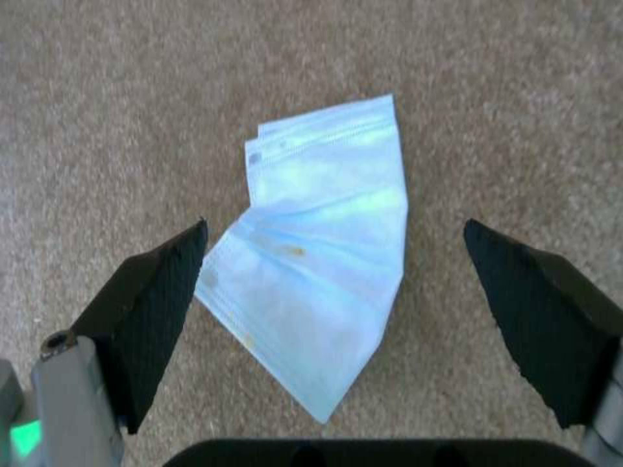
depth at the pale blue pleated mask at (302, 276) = 15.9 cm
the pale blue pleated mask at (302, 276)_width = 8.9 cm
